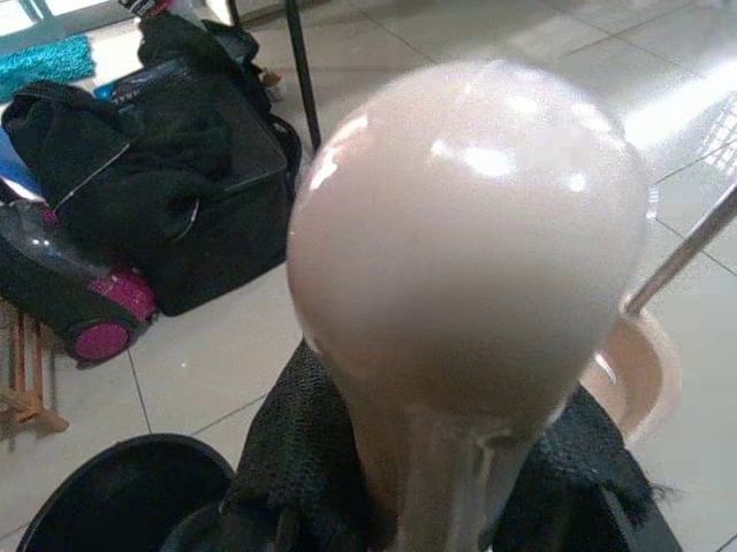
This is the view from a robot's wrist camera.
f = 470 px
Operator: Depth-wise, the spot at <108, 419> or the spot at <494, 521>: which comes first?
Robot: The spot at <494, 521>.
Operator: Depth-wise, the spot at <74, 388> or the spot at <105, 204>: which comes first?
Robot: The spot at <105, 204>.
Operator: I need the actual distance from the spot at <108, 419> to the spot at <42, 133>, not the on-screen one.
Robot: 49.9 centimeters.
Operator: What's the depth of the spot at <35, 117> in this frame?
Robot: 78.3 centimeters.
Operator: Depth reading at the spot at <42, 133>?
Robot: 77.1 centimeters.
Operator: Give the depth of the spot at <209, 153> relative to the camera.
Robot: 83.3 centimeters.
